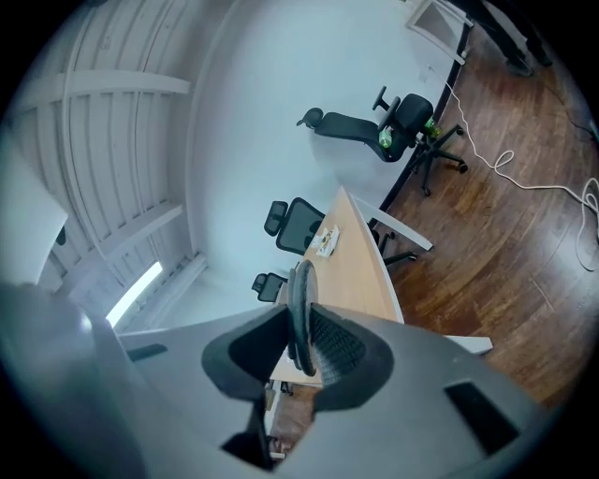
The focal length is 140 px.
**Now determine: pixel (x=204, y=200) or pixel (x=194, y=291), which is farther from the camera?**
pixel (x=194, y=291)

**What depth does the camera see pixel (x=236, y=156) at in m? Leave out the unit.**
1.60

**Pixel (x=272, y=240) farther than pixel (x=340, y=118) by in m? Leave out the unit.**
1.22

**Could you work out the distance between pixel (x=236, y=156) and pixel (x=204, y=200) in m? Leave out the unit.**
1.05

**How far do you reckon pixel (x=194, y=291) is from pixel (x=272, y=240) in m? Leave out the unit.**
2.25

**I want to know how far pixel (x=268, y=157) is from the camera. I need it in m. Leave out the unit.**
1.52

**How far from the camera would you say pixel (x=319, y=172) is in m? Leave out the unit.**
1.47

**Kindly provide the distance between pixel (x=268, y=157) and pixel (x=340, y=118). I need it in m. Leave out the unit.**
0.91

